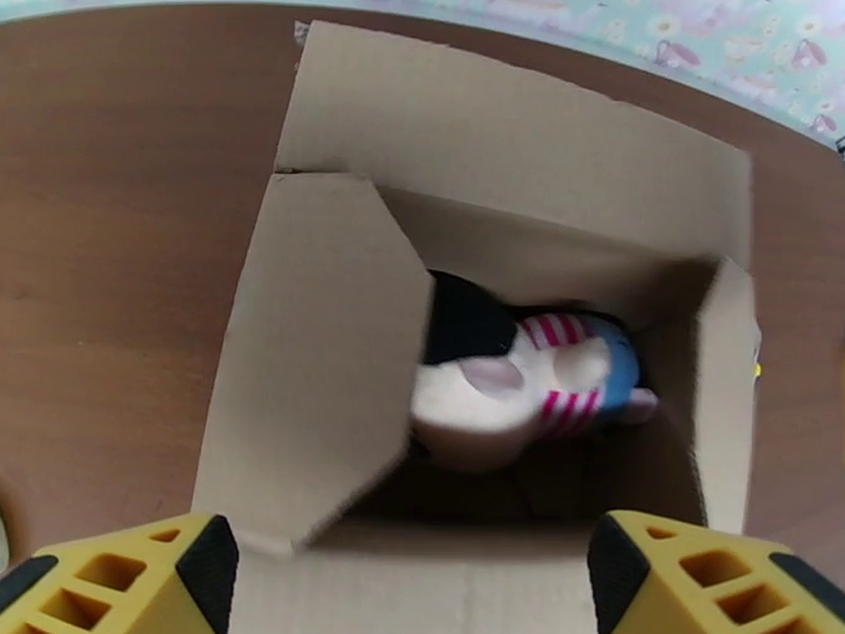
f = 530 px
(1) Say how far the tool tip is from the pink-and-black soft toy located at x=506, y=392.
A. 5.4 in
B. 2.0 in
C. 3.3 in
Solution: A
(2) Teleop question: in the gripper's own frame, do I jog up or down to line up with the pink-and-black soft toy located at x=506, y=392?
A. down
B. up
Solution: A
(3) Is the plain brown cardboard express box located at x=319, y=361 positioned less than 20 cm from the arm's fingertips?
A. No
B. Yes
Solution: B
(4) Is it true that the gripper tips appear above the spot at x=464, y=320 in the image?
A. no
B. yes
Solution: A
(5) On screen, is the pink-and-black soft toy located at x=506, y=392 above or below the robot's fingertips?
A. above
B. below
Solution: A
